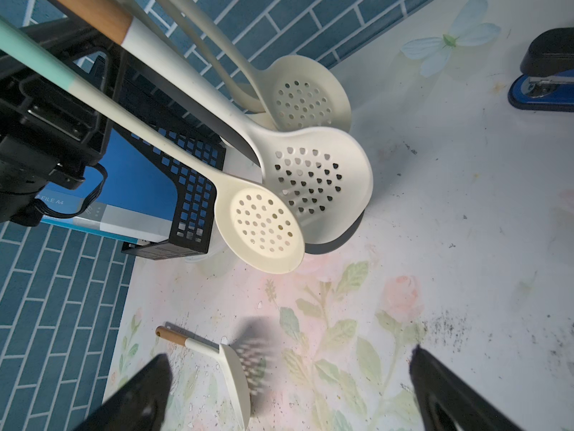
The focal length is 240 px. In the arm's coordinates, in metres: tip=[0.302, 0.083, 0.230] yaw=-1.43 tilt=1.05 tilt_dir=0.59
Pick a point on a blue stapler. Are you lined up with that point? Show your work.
Blue stapler: pixel (570, 74)
Where the gripper would land, going straight down: (414, 352)
Gap right in the image ≈ 0.182 m
Gap up in the image ≈ 0.216 m
Image right, in the arm's axes = (cos(yaw), sin(yaw)) = (cos(-1.43), sin(-1.43)) = (0.140, -0.990)
Image up, in the arm's axes = (-sin(yaw), cos(yaw)) = (0.990, 0.140)
Move = gap right × image right + gap up × image up = 0.182 × (0.140, -0.990) + 0.216 × (0.990, 0.140) = (0.239, -0.150) m
Target = tip + move = (0.302, 0.083) + (0.239, -0.150) = (0.541, -0.067) m
Length of the move = √(0.239² + (-0.150)²) = 0.282 m
Lined up (within 0.02 m)? 0.282 ≥ 0.02, so no
